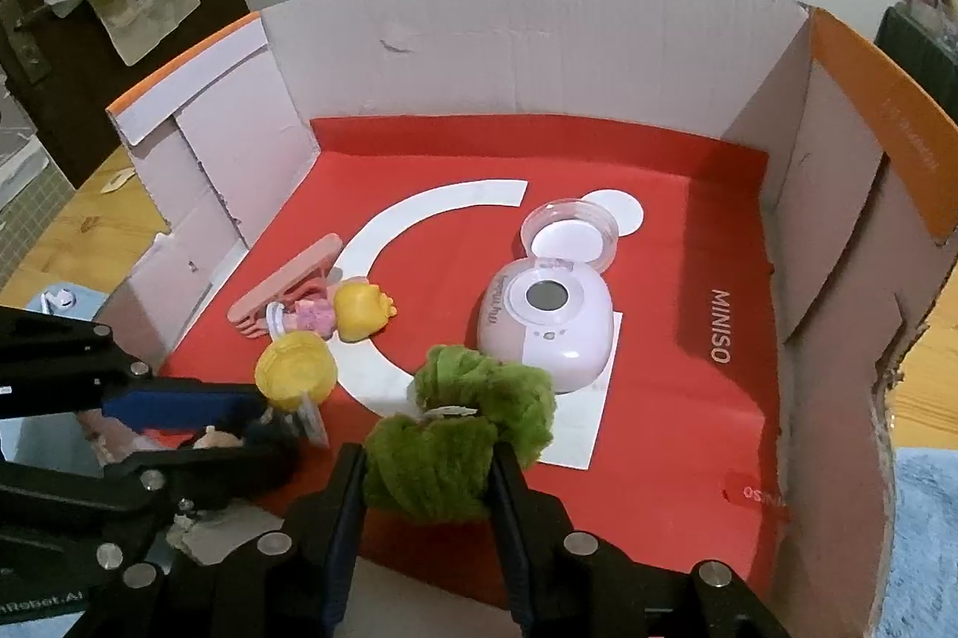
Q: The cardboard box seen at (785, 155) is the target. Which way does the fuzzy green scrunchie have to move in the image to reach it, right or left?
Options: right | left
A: right
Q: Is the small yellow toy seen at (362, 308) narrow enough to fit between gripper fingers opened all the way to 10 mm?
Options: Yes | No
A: No
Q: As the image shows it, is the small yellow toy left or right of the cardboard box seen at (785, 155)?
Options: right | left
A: left
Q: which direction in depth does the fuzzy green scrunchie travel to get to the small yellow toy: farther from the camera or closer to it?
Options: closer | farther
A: farther
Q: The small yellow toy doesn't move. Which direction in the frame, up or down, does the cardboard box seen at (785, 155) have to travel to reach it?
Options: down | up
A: down
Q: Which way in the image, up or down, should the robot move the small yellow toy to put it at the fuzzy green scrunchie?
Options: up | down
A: down
